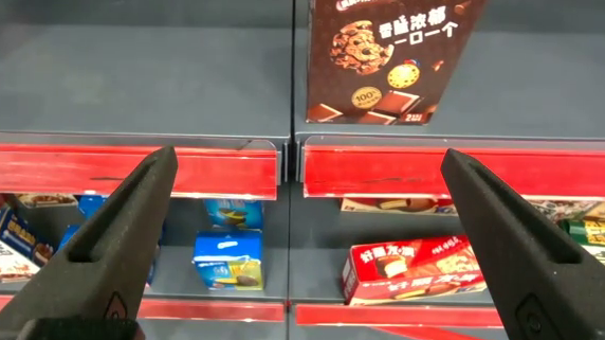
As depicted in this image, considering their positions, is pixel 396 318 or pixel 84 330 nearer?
pixel 84 330

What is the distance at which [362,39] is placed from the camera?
0.20 metres

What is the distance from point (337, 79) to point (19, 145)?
9.15 inches

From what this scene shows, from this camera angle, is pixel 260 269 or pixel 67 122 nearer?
pixel 67 122

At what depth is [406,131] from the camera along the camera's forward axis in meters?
0.25

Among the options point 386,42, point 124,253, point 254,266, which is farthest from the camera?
point 254,266

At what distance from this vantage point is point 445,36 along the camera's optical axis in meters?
0.20

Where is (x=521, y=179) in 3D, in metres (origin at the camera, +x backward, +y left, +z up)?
(-0.258, -0.160, -0.007)

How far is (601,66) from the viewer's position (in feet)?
0.99

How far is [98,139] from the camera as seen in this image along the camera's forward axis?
24.5cm

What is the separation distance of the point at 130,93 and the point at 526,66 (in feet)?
1.08

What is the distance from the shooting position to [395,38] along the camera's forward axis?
7.79 inches

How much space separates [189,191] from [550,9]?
1.273 feet

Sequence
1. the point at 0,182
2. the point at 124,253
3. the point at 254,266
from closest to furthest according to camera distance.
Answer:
1. the point at 124,253
2. the point at 0,182
3. the point at 254,266

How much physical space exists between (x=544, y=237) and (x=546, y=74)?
268mm

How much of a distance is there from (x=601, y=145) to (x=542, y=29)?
5.52 inches

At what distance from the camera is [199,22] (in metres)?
0.33

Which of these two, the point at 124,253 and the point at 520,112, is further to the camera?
the point at 520,112

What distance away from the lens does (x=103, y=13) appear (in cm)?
33.9

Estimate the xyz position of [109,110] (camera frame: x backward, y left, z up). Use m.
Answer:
(-0.259, 0.149, 0.046)

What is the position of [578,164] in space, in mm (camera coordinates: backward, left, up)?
(-255, -197, 4)

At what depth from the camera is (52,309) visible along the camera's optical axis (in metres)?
0.06

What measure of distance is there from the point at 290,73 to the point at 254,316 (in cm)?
45.4
